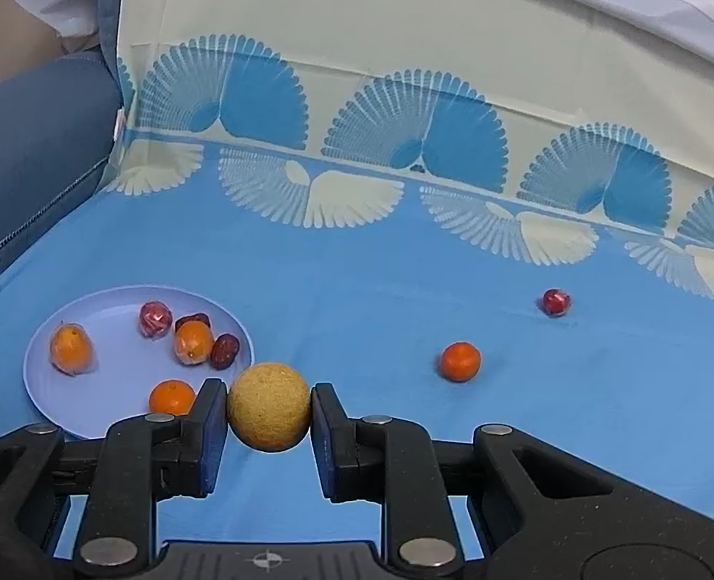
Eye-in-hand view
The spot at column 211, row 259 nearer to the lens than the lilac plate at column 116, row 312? no
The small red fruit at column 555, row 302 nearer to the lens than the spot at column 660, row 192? yes
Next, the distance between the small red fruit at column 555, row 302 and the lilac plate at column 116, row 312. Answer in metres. 0.474 metres
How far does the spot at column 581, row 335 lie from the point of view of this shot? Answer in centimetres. 58.0 centimetres
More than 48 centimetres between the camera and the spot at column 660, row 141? yes
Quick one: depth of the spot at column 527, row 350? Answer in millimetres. 549 millimetres
